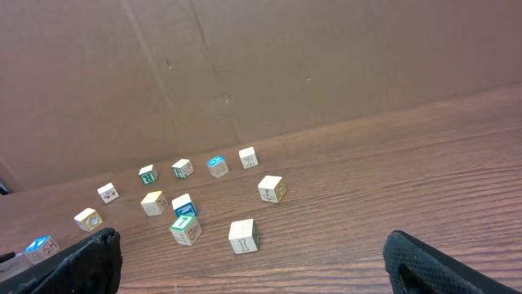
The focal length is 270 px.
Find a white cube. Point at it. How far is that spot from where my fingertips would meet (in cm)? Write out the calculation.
Where the fingertips would meet: at (258, 243), depth: about 9.5 cm
White cube: at (243, 235), depth: about 32.5 cm
Ahead = object depth - fingertip depth = 32.5 - 9.5 = 23.0 cm
Right of the fingertips: about -1.9 cm
Down from the fingertips: about 7.5 cm
Straight-line distance = sqrt(ahead^2 + right^2 + down^2) = sqrt(23.0^2 + (-1.9)^2 + 7.5^2) = 24.3 cm
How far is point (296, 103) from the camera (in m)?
0.604
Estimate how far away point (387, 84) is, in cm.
56.3
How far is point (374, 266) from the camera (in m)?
0.271
